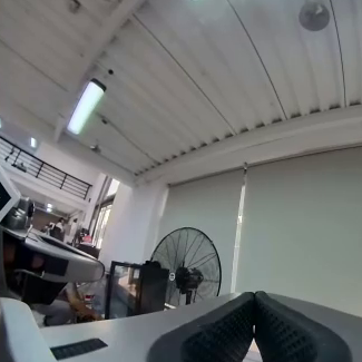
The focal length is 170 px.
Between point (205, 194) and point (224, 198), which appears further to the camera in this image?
point (205, 194)

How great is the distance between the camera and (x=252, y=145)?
7.350ft

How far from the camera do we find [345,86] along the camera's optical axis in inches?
45.91

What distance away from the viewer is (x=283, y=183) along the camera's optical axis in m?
1.853

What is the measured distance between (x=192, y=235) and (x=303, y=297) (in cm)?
127.8

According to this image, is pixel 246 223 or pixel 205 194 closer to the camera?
pixel 246 223

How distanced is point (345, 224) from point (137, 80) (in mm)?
2991

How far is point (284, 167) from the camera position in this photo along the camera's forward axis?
194.6 centimetres

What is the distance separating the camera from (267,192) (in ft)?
6.451

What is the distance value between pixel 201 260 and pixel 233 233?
3.028ft

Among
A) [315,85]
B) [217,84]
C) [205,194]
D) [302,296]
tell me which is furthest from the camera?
[205,194]

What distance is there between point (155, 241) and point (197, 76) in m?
2.913

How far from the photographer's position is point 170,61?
1.842 m

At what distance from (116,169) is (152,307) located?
10.672ft

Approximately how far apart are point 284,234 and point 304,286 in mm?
623

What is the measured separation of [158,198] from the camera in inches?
145.35

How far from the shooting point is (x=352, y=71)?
100.8 cm

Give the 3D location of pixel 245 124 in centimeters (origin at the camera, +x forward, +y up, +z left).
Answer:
(226.5, 83.9, -86.2)

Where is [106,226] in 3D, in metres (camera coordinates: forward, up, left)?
(5.337, -1.311, 2.347)

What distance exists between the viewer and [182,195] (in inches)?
130.00

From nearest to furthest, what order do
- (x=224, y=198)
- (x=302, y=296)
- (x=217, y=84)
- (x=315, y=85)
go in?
1. (x=302, y=296)
2. (x=315, y=85)
3. (x=217, y=84)
4. (x=224, y=198)

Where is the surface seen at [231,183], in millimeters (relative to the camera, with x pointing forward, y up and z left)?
(2522, -25, -750)
